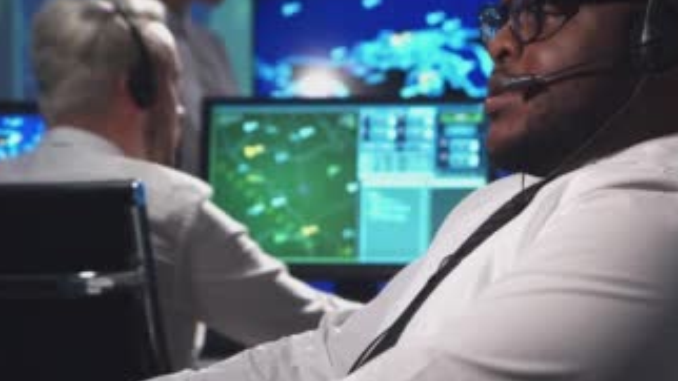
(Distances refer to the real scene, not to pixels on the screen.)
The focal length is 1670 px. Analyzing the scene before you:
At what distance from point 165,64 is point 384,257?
0.67m

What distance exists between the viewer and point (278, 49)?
3490 millimetres

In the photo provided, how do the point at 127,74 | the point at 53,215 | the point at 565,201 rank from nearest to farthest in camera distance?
the point at 565,201 < the point at 53,215 < the point at 127,74

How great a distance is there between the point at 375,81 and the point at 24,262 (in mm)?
1416

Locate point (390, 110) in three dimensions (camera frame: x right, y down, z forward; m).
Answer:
(0.10, -0.15, 3.11)

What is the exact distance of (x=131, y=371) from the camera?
2134 millimetres

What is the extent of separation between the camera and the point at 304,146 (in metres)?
3.11

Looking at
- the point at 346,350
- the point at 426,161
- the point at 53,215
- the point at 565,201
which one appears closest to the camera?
the point at 565,201

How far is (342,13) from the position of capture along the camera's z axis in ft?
11.3

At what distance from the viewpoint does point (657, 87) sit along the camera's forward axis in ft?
4.67

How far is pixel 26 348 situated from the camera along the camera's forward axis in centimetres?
214

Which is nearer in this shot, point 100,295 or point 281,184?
point 100,295

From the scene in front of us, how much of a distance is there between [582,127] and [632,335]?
1.04 ft

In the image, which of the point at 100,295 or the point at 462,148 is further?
the point at 462,148

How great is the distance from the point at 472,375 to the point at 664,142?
0.99 feet

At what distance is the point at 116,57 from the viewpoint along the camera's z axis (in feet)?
8.49

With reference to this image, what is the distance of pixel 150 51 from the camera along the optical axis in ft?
8.52

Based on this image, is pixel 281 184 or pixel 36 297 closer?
pixel 36 297

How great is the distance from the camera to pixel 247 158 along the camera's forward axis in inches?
123

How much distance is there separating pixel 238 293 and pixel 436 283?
1.10 m

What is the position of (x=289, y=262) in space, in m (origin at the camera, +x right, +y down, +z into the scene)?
(-0.09, 0.13, 3.10)

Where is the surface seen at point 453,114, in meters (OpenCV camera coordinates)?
(0.21, -0.14, 3.10)

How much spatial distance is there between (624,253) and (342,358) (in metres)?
0.54
